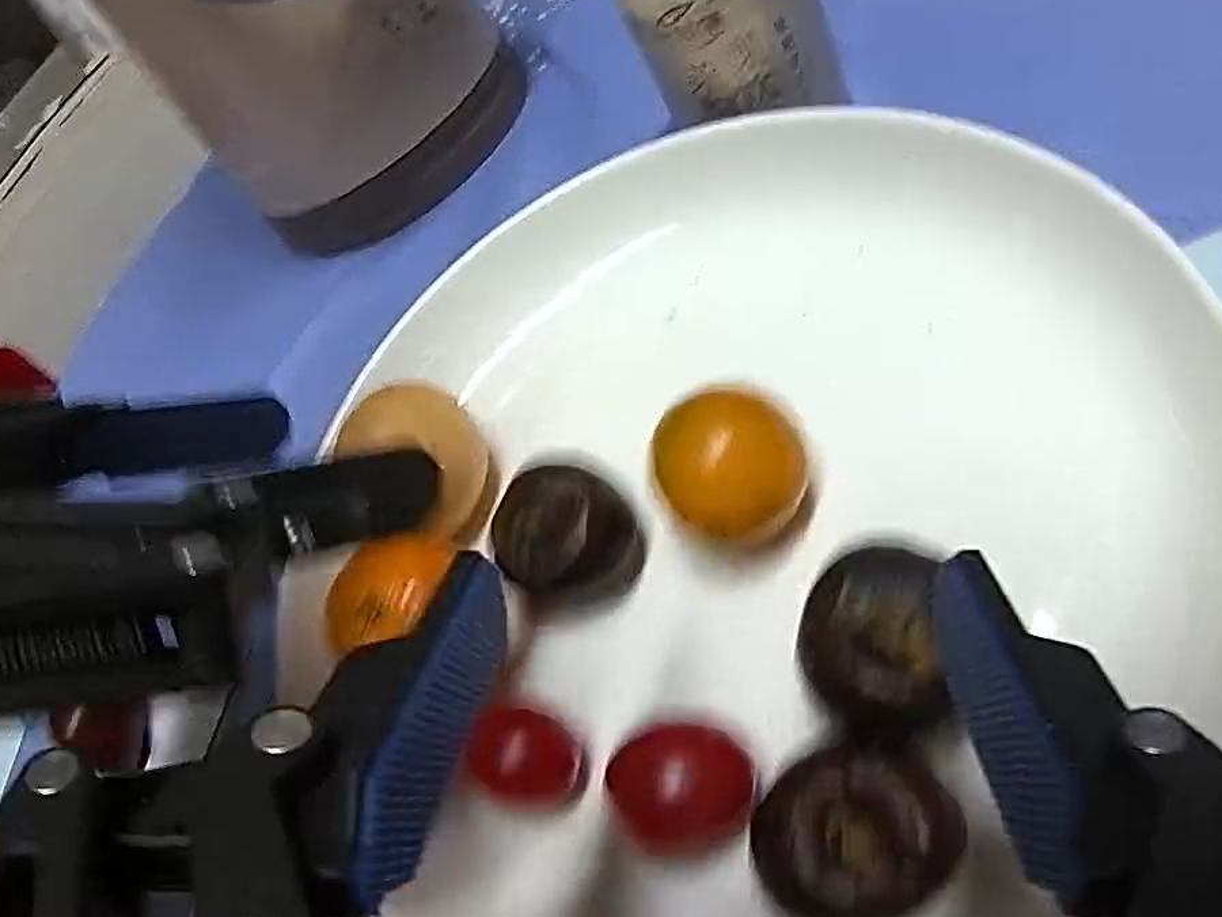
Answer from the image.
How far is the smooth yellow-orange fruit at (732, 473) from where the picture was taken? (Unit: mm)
187 millimetres
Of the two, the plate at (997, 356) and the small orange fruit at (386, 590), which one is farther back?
the plate
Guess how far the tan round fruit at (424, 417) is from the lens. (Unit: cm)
23 centimetres
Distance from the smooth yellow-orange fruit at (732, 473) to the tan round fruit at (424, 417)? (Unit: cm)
10 centimetres
